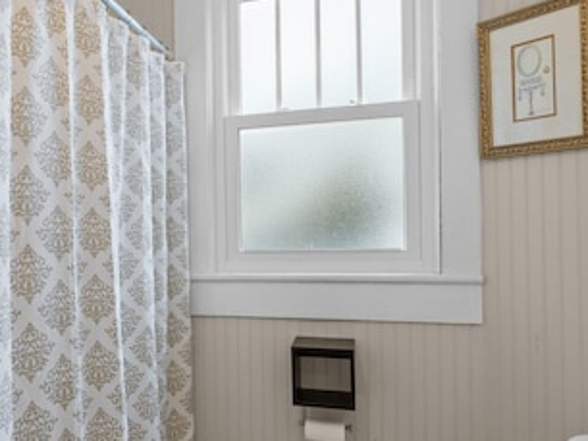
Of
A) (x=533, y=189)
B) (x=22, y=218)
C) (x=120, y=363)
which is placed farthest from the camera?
(x=533, y=189)

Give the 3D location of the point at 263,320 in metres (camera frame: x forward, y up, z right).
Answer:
(1.85, -0.33, -0.11)

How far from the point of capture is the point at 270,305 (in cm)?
183

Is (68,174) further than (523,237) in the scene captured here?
No

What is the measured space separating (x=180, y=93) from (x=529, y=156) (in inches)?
41.4

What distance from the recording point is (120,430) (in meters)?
1.33

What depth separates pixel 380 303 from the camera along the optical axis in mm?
1781

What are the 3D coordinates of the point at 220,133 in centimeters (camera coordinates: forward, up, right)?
(191, 30, -26)

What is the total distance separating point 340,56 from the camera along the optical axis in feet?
6.22

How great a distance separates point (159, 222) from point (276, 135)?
1.69 ft

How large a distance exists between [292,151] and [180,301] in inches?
24.8

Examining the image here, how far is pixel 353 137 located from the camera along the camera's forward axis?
1.88 m

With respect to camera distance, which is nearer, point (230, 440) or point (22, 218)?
point (22, 218)

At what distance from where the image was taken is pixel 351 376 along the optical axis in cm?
170

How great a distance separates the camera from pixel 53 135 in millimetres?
1159

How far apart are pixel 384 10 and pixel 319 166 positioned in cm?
53

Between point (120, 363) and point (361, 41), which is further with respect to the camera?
point (361, 41)

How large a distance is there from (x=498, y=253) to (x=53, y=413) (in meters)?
1.27

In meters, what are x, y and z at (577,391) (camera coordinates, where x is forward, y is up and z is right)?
(1.60, -0.44, 0.70)

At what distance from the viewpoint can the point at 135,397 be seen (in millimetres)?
1516

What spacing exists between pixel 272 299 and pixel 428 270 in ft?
1.57

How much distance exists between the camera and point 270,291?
1837 millimetres

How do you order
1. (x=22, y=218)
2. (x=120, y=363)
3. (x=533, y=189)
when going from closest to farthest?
1. (x=22, y=218)
2. (x=120, y=363)
3. (x=533, y=189)
